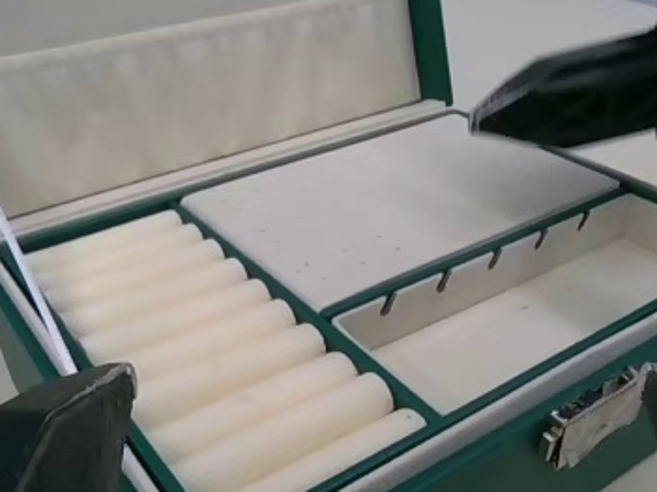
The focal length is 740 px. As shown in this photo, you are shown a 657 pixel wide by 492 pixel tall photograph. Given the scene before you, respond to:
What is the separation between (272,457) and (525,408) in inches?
2.44

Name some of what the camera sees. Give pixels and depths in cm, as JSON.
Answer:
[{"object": "cream-lined tray", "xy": [364, 212], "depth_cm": 26.8}]

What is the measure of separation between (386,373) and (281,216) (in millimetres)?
93

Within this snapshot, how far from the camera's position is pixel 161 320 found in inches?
8.44

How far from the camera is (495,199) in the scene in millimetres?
275

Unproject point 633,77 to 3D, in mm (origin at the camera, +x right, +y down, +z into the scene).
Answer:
(87, -48, 217)

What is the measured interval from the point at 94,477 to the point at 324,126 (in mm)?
275

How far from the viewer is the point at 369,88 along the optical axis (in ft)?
1.160

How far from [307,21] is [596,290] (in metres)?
0.170

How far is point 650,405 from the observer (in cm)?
9.5

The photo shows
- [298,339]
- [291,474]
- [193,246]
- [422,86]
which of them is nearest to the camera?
[291,474]

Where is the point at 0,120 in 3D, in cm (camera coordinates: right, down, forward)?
(-11.5, -4.4, 26.3)

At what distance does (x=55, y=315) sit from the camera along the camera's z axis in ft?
0.710

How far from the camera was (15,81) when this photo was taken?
0.265 m

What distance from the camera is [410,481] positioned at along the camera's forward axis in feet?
0.522

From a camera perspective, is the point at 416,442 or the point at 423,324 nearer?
the point at 416,442

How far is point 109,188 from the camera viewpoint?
0.291 meters
